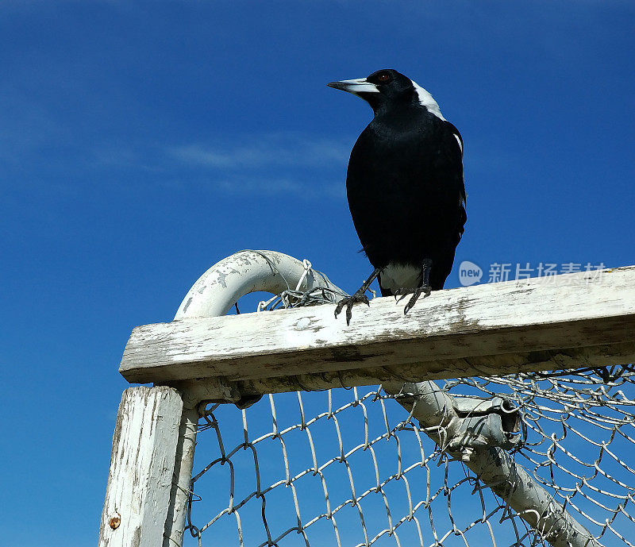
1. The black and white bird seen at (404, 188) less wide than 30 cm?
yes
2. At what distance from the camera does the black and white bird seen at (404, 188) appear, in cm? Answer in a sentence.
In this image, the depth of the black and white bird seen at (404, 188) is roughly 133.6 cm.
